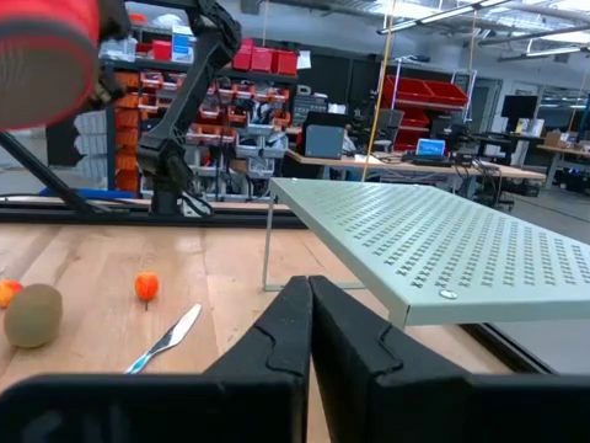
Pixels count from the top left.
Q: how far are the fingertips from the olive-brown oval fruit at column 32, row 320? Round it.

approx. 35 centimetres

